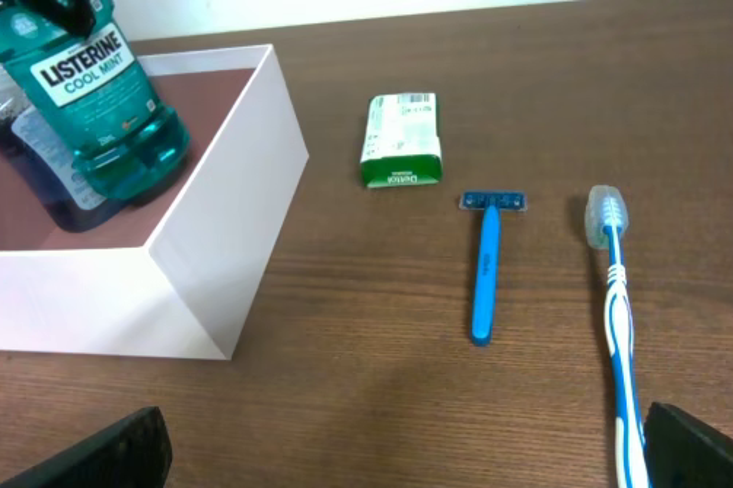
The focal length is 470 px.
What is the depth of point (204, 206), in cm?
23.5
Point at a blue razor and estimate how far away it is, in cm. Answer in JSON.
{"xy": [491, 201], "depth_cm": 31.0}
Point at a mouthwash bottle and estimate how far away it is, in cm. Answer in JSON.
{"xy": [54, 38], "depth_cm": 25.2}
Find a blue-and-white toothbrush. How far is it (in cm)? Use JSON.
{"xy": [608, 217], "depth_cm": 26.8}
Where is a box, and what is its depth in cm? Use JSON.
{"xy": [131, 289], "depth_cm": 21.6}
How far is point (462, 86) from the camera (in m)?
0.432
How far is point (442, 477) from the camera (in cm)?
20.9
